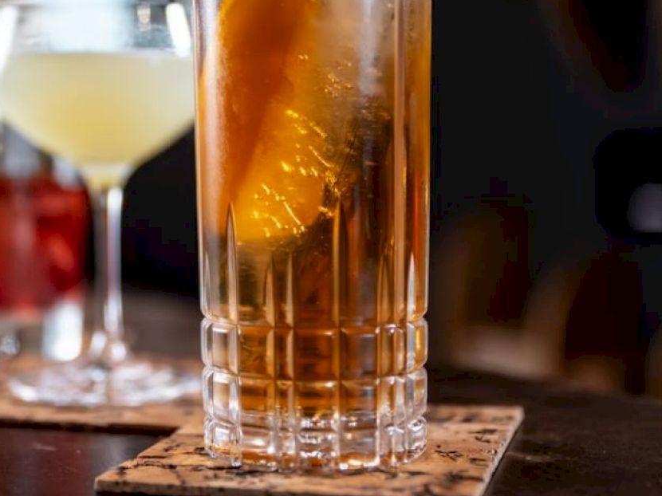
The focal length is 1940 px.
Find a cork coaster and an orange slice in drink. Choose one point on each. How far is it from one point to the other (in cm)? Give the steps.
Cork coaster: pixel (379, 488), depth ≈ 49.6 cm
Orange slice in drink: pixel (262, 97), depth ≈ 53.5 cm
Gap across the image ≈ 10.5 cm
Depth gap = 53.5 - 49.6 = 3.9 cm
Total distance = sqrt(gap across the image^2 + depth gap^2) = sqrt(10.5^2 + 3.9^2) = 11.2 cm
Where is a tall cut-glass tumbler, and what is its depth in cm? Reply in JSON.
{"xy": [313, 190], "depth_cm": 53.0}
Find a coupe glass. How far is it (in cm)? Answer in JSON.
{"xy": [106, 135], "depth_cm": 74.5}
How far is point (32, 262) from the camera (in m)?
0.808
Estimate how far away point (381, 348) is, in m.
0.536
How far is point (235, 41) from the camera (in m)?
0.539
